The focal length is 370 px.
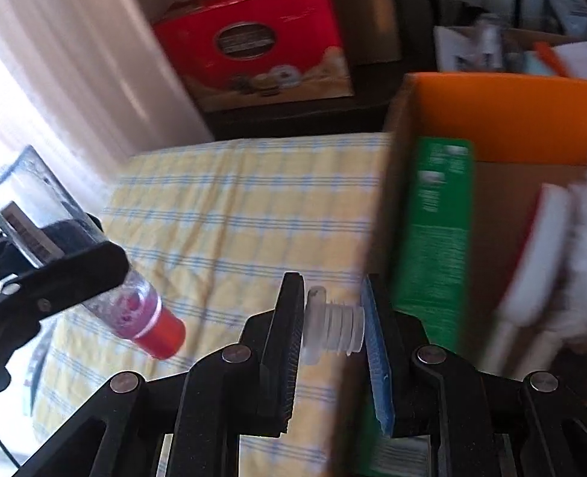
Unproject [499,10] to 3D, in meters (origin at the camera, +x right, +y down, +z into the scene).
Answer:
(0.553, -0.605, 0.748)

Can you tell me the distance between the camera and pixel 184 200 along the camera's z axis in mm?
386

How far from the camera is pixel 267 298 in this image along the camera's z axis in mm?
303

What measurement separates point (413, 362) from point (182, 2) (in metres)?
0.735

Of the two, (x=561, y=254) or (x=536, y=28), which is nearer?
(x=561, y=254)

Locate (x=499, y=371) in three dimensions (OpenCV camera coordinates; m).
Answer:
(0.128, 0.091, 0.202)

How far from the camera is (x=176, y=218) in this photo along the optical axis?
37.8cm

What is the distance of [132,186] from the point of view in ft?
1.420

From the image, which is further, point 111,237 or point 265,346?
point 111,237

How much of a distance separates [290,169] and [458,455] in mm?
331

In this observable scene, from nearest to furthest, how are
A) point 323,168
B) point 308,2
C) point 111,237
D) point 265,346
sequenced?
point 265,346 → point 323,168 → point 111,237 → point 308,2

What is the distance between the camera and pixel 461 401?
6.4 centimetres

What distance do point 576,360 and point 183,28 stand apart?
701 millimetres

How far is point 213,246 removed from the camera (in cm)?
34.6

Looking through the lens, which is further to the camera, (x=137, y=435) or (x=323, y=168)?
(x=323, y=168)

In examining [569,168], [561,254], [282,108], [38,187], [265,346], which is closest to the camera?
[265,346]

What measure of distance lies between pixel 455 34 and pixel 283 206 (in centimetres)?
51.3

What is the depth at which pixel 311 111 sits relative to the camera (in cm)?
66.3

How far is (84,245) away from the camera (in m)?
0.129

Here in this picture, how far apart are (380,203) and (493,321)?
0.121 metres

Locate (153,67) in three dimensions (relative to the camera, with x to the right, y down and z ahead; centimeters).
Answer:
(-23.7, -27.0, 53.1)

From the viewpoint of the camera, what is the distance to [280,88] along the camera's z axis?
2.162 ft

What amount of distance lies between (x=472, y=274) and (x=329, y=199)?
14.2 cm
